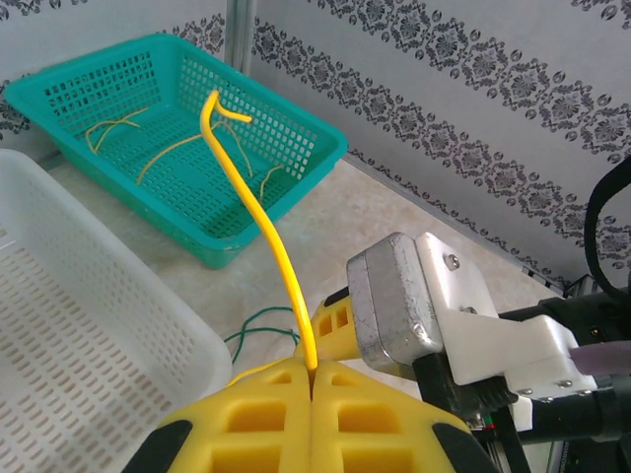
From the viewpoint of this photo, the spot at pixel x=601, y=32 is 43.8cm away.
The depth offset of the spot at pixel x=30, y=298 relative to the spot at pixel x=307, y=433 is 34.1cm.
Of the spot at pixel x=548, y=38 and the spot at pixel x=148, y=45, nearest the camera position is the spot at pixel x=548, y=38.
